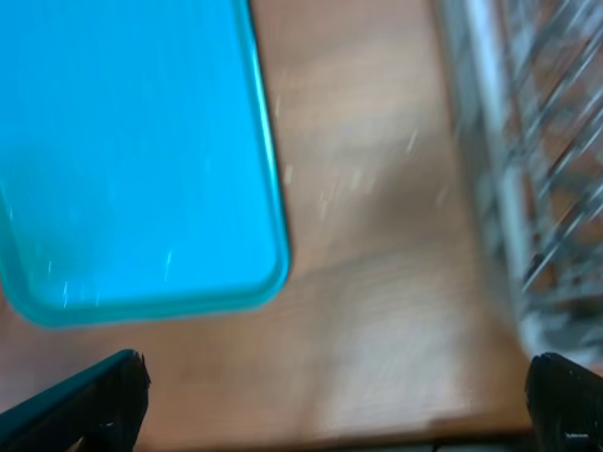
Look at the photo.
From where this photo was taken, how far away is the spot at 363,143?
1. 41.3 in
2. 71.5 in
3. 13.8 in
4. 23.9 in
3
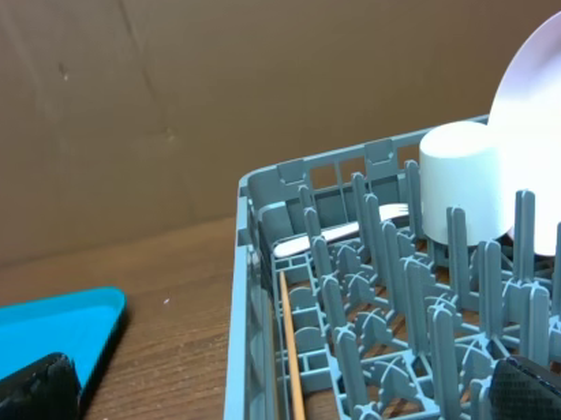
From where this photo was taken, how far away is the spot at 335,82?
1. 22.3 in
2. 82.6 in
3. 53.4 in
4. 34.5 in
1
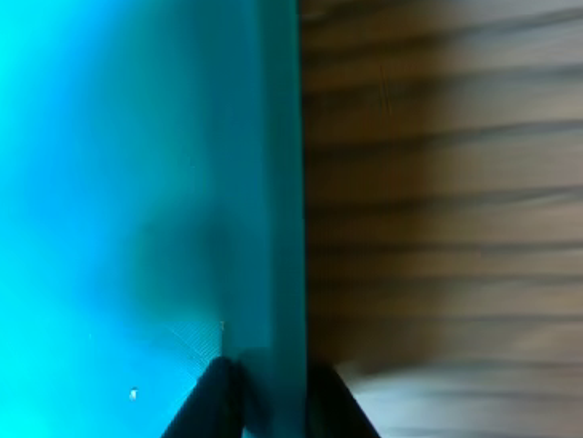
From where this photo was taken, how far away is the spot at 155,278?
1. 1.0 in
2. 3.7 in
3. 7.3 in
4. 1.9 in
2
